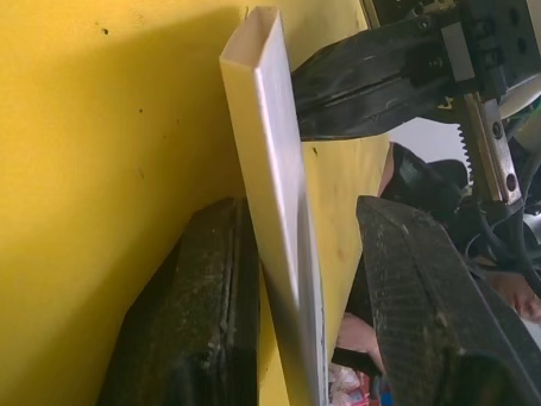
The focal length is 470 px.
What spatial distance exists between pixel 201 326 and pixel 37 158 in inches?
1.21

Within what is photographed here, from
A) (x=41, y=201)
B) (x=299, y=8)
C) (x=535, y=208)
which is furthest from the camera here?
(x=535, y=208)

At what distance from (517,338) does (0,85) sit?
0.241 ft

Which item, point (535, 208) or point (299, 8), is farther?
point (535, 208)

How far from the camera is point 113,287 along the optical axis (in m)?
0.07

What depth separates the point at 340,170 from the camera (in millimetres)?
216

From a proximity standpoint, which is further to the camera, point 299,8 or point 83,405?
point 299,8

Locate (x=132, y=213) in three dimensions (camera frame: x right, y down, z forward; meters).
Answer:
(-0.022, 0.002, 0.073)

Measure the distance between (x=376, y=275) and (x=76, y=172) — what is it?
0.05 meters

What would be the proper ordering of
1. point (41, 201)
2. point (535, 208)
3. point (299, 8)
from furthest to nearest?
1. point (535, 208)
2. point (299, 8)
3. point (41, 201)

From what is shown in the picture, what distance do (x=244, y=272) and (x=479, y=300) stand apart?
1.31 inches

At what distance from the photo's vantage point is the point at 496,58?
144 millimetres

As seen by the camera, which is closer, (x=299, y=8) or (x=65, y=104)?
(x=65, y=104)

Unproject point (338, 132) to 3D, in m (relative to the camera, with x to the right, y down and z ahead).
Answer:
(0.019, -0.020, 0.132)

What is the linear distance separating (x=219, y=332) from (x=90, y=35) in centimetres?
4.7

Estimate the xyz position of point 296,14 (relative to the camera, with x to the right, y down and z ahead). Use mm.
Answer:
(9, -67, 163)

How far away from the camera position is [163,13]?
8.4 centimetres

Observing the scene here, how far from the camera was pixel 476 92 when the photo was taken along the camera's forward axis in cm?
14.8

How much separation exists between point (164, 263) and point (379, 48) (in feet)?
0.31

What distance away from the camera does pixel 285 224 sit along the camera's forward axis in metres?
0.07

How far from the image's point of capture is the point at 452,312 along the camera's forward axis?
2.45 inches

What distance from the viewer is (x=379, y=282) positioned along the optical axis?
0.08 meters

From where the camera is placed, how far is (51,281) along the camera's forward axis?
0.201ft
